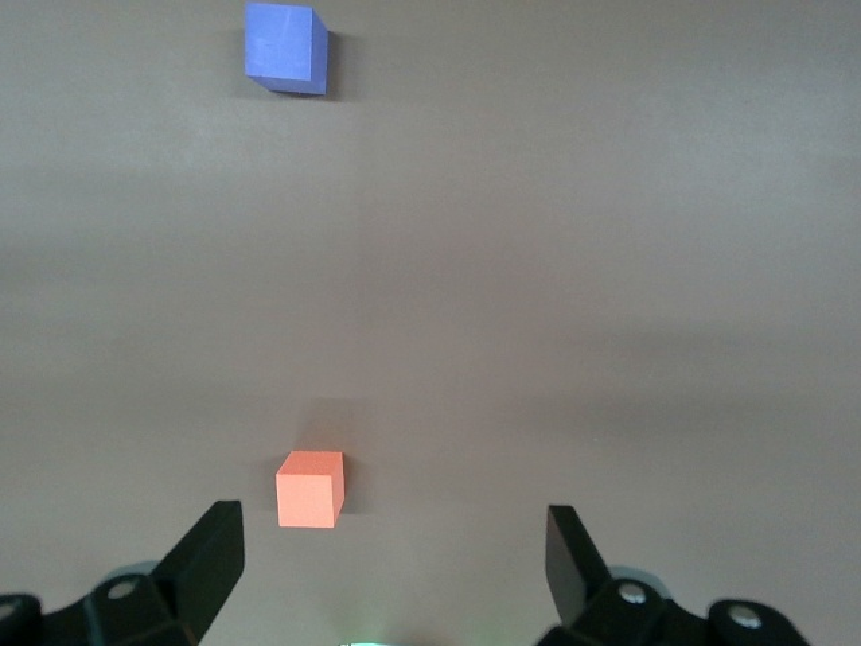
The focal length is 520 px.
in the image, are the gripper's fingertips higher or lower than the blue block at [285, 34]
Lower.
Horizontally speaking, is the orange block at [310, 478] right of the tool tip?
No.
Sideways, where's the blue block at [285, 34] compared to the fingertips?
11.7 centimeters to the left.
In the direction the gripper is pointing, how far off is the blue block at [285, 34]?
32.7 centimeters.
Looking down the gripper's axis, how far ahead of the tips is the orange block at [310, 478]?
37.8 centimeters.
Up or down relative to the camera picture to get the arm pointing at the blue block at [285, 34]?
Up.
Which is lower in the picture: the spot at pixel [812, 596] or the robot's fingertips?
The spot at pixel [812, 596].
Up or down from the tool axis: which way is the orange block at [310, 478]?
Down.
